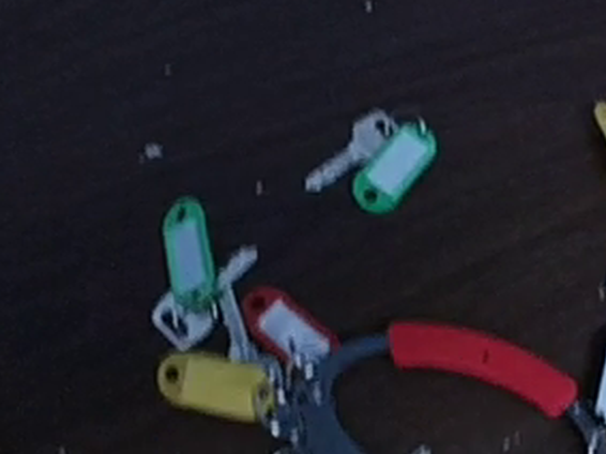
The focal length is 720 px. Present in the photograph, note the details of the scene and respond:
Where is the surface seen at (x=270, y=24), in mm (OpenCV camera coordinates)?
(-19, -105, 368)

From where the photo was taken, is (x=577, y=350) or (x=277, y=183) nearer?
(x=577, y=350)

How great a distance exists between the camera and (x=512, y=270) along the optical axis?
0.306m

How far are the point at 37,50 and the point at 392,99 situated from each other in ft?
0.629

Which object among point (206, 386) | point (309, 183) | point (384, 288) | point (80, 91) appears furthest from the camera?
point (80, 91)

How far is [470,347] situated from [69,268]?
0.579 ft

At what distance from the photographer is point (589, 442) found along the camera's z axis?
27.0 cm

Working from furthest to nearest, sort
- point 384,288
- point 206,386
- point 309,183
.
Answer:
point 309,183
point 384,288
point 206,386

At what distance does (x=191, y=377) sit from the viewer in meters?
0.285

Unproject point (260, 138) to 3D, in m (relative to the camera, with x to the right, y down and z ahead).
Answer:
(-0.020, -0.041, 0.338)

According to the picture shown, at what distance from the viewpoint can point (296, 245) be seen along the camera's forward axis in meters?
0.314

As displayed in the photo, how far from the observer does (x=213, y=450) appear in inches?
10.89

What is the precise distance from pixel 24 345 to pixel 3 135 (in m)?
0.109

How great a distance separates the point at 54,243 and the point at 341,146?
140 mm

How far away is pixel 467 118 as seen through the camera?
340 millimetres

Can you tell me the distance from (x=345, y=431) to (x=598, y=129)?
194 millimetres

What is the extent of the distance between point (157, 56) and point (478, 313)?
204 mm

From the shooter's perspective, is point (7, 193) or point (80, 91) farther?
point (80, 91)

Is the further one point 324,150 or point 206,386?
point 324,150

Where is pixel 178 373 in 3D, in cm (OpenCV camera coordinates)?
(-5.2, 5.9, 29.0)

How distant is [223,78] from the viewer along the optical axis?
353 mm

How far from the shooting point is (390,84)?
0.350 m

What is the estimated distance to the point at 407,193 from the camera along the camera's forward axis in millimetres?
323
